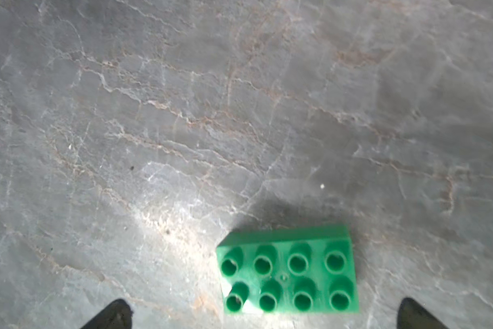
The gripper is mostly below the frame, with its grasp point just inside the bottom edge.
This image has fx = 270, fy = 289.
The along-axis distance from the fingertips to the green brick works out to 2.8 centimetres.
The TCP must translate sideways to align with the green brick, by 1.0 centimetres right.
